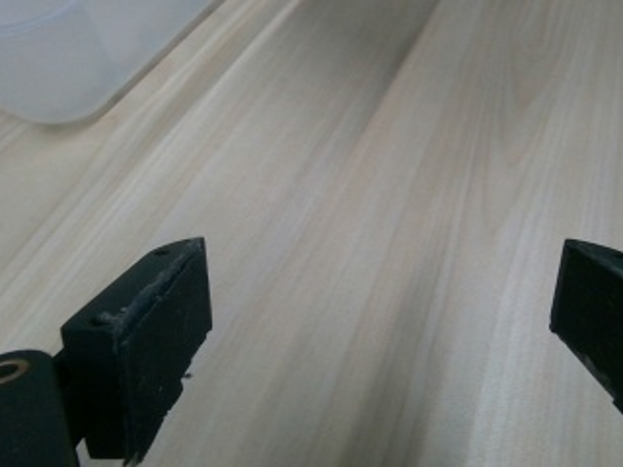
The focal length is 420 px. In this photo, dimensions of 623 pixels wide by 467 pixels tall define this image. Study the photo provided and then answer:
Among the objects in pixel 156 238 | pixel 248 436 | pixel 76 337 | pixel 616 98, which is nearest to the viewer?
pixel 76 337

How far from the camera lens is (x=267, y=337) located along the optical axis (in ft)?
0.46

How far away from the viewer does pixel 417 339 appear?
0.467ft

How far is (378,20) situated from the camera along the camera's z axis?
0.762ft

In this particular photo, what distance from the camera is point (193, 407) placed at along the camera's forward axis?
0.13m

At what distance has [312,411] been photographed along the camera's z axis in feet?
0.43

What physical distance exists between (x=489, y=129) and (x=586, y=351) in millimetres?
141

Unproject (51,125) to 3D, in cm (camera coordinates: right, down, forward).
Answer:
(-10.8, -4.5, 18.3)

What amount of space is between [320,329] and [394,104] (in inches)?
4.57

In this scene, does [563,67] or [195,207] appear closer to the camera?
[195,207]

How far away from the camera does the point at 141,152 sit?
0.584 ft

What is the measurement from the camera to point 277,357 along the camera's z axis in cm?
13.8

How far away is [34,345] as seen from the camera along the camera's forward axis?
0.14 meters

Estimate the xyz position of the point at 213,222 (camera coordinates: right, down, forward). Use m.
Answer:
(-0.037, -0.004, 0.163)

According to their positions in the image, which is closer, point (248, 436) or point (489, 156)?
point (248, 436)

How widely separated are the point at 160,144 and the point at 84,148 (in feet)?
0.10

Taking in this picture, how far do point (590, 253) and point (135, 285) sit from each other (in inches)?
3.34
